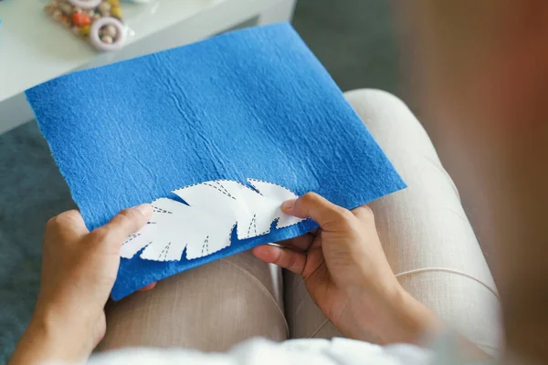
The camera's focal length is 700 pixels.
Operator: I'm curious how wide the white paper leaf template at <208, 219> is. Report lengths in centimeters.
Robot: about 5.8 cm
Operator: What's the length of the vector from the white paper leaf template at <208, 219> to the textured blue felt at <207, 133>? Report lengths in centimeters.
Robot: about 8.8 cm
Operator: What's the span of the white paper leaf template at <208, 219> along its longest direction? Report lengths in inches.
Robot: about 6.1 in
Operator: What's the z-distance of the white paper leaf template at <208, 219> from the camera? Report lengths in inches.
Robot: about 23.5 in
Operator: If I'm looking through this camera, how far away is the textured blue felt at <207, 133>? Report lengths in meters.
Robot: about 0.641 m
